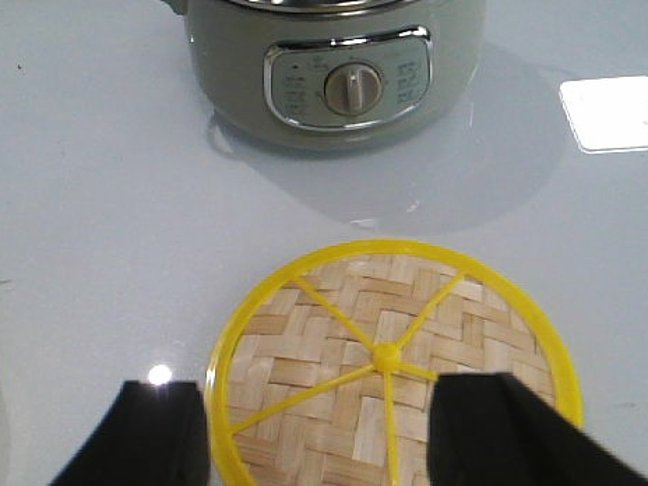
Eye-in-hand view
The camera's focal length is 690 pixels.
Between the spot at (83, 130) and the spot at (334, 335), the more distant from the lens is the spot at (83, 130).
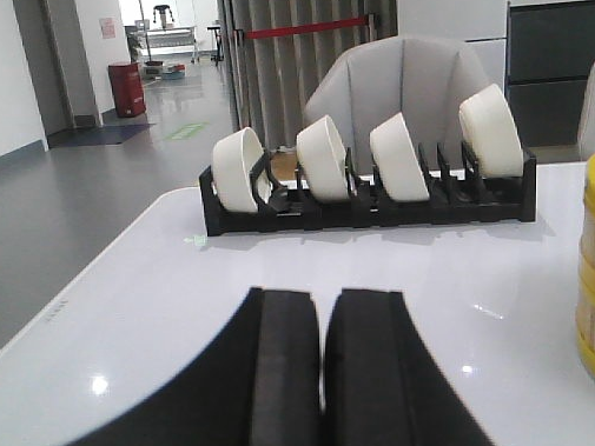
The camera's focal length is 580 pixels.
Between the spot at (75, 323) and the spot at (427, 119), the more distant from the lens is the spot at (427, 119).
